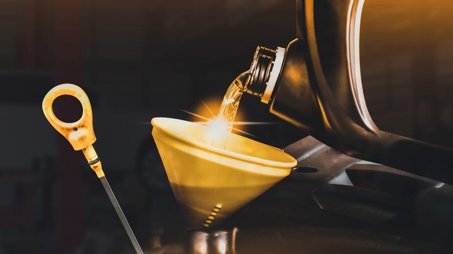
### how far is it the jug neck near x=265, y=72 to the yellow dipstick handle near x=77, y=127
A. 17 centimeters
B. 9 centimeters
A. 17 centimeters

### I want to know how far the yellow funnel near x=215, y=169 is from the funnel rim near x=224, y=151. I need it in cm.
2 centimeters

### Point x=354, y=24 — depth?
A. 55 centimeters
B. 100 centimeters
A. 55 centimeters

### Depth to the yellow dipstick handle near x=77, y=127, please.
A. 51 centimeters
B. 19 centimeters
C. 31 centimeters
D. 11 centimeters
A. 51 centimeters

### What distance separates point x=129, y=143 from point x=354, y=24?
A. 33 centimeters
B. 23 centimeters
B. 23 centimeters

